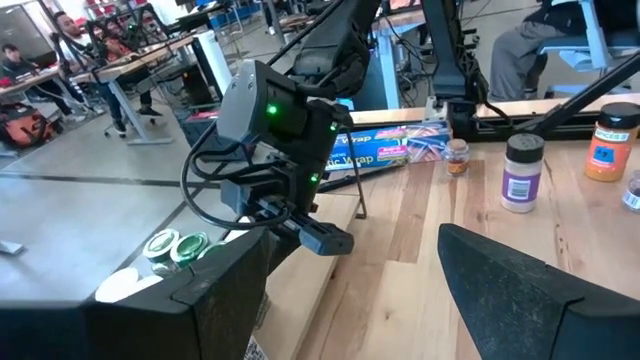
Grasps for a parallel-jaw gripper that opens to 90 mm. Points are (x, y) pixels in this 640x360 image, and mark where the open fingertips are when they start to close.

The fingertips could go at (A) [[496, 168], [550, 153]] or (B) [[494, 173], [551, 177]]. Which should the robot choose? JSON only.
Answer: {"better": "A", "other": "slips"}

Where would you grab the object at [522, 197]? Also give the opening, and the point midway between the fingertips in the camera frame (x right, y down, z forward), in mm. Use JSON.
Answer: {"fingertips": [[497, 159], [551, 162]], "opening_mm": 66, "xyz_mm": [283, -30, 451]}

